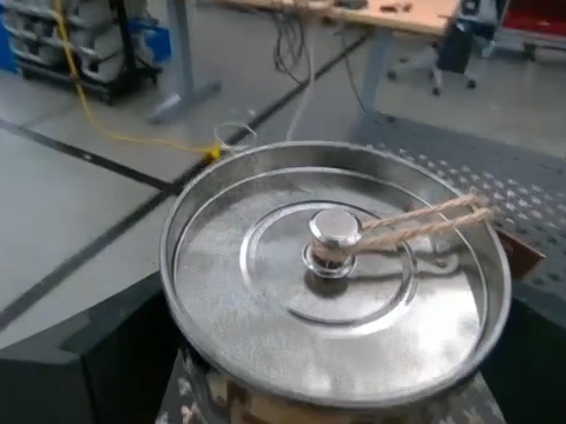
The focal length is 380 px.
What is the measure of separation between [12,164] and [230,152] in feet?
3.834

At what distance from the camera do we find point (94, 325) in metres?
0.069

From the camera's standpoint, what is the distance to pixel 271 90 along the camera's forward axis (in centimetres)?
295.7

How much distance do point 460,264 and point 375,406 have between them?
44mm

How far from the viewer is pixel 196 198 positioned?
3.98 inches

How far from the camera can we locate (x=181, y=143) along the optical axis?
2.301 m

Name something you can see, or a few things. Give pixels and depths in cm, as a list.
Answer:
- held can [334, 289]: 8.2 cm

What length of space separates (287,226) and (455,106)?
313.8 cm

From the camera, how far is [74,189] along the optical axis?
6.239ft

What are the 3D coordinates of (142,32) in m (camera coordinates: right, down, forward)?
(-1.019, -1.301, 2.775)

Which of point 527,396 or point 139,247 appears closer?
point 527,396

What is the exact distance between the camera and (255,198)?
0.108 meters

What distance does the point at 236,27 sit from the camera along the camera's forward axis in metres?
3.967

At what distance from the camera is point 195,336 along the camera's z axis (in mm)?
71

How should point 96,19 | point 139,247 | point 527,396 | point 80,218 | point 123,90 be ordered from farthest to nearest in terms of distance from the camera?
point 123,90 > point 96,19 > point 80,218 > point 139,247 > point 527,396

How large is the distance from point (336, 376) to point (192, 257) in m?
0.043

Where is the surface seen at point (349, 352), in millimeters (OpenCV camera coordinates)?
(12, 26, 71)

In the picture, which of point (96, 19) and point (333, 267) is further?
point (96, 19)
